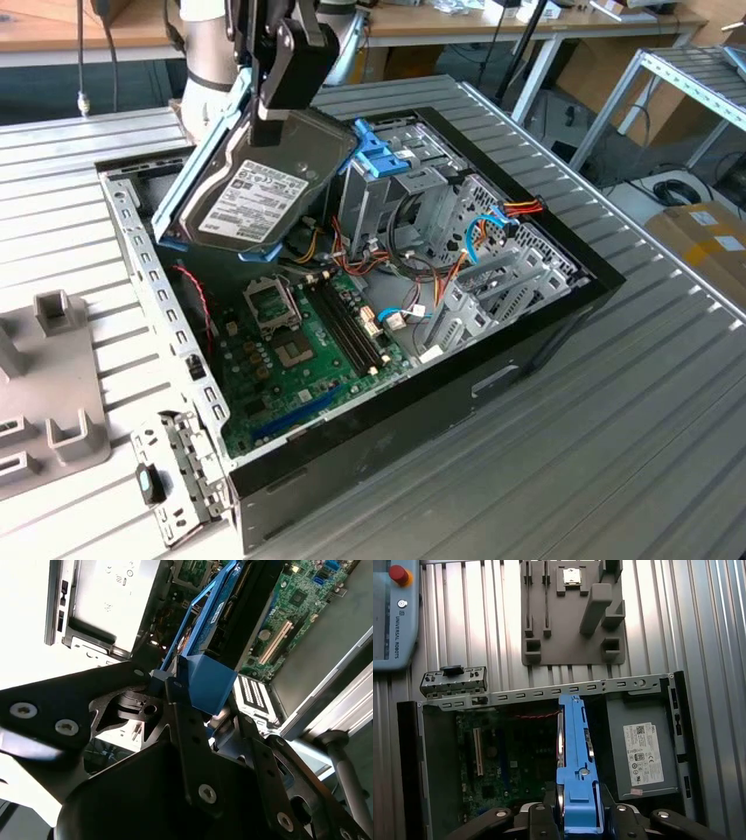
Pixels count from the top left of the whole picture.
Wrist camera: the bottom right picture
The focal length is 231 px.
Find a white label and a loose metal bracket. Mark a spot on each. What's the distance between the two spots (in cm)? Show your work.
White label: pixel (644, 752), depth ≈ 29.8 cm
Loose metal bracket: pixel (452, 683), depth ≈ 32.1 cm
Gap in the image plane ≈ 27.6 cm
Depth gap = 32.1 - 29.8 = 2.3 cm
Total distance = √(gap in the image plane² + depth gap²) = √(27.6² + 2.3²) = 27.7 cm
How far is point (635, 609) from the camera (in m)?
0.480
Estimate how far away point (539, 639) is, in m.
0.423
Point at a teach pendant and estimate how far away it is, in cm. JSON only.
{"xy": [393, 612], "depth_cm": 42.7}
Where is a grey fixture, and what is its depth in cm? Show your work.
Pixel: (572, 612)
Edge pixels: (521, 612), (625, 612)
Size in pixels = 625 - 521 = 104 px
Actual size ≈ 20.3 cm
Distance from the camera = focal length × actual size / size in pixels = 231 × 20.3 / 104 = 45.1 cm
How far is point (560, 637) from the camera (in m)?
0.463
